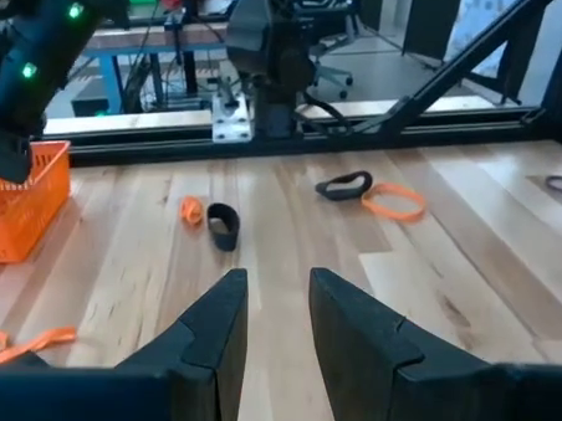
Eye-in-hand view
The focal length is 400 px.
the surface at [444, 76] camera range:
494 millimetres
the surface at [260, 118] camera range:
503 millimetres
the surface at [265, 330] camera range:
283 millimetres
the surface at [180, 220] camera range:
397 millimetres
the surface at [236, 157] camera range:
510 millimetres
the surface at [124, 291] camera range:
314 millimetres
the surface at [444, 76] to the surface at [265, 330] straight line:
381 millimetres
